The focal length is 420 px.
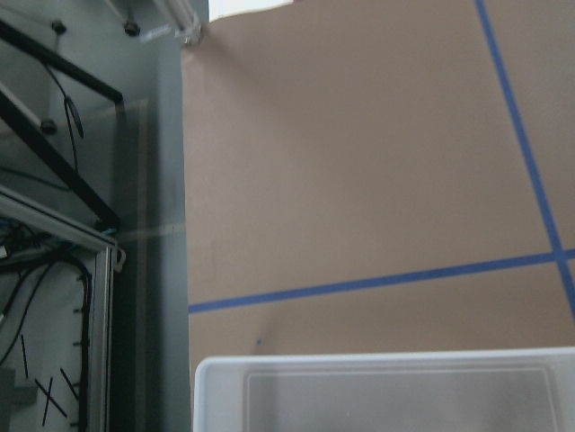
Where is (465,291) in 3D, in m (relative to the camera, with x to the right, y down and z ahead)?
(0.184, 0.075, 0.432)

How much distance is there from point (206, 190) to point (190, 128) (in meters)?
0.10

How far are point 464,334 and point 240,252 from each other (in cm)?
26.0

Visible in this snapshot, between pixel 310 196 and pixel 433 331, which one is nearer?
pixel 433 331

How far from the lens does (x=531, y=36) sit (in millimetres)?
498

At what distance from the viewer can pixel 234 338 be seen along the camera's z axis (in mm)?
465

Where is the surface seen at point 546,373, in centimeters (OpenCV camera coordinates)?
(24.4, 14.6, 39.2)

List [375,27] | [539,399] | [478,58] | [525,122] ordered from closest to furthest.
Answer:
1. [539,399]
2. [525,122]
3. [478,58]
4. [375,27]

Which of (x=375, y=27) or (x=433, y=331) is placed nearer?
(x=433, y=331)

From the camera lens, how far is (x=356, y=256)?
46.6cm

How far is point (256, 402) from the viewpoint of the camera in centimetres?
43.3

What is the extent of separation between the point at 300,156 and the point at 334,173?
5.0 cm

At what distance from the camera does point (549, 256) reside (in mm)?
422

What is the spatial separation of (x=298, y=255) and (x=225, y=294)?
96 millimetres

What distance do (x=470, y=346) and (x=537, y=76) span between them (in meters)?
0.32

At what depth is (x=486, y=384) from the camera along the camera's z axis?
401mm

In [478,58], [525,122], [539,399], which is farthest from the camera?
[478,58]

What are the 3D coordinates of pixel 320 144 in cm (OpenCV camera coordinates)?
(4.1, -9.3, 52.7)

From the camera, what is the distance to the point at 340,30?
560 millimetres

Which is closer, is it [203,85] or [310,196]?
[310,196]

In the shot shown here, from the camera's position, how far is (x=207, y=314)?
48.2 centimetres

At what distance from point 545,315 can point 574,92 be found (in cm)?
25.0

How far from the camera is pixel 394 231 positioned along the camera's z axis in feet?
1.53
